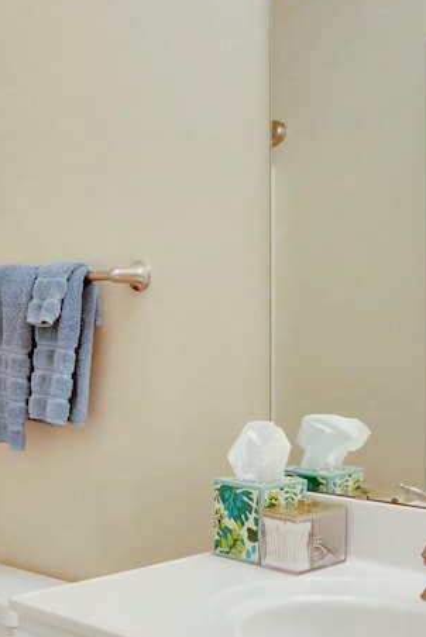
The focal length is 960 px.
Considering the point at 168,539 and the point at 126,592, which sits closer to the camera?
the point at 126,592

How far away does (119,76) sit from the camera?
190cm

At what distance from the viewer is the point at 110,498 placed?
189cm

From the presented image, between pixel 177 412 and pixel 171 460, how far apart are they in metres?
0.09

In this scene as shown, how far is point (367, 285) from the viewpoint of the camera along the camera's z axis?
155cm

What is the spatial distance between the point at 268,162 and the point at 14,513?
3.19 ft

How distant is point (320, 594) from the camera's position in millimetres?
1317

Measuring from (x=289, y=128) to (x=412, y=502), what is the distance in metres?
0.64

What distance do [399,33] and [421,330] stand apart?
1.47 feet

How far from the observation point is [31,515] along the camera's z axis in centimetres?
205

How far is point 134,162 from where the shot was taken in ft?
6.13

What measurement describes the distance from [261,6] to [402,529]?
0.90m

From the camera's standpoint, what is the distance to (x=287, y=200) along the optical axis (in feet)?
5.38

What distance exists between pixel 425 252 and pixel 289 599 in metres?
0.56

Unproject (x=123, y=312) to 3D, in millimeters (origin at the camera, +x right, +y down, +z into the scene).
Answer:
(-174, -11, 1871)

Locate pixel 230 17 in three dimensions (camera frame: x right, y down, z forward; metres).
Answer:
(0.03, -0.52, 1.73)

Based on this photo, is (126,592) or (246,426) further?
(246,426)

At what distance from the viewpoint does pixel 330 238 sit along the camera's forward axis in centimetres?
159

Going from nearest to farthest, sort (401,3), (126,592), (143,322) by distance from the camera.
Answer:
1. (126,592)
2. (401,3)
3. (143,322)

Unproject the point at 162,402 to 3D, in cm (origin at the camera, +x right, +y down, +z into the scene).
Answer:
(-9, 16, 180)

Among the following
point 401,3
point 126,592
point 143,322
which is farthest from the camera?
point 143,322

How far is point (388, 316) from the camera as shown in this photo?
1.52 metres

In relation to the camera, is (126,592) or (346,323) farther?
(346,323)
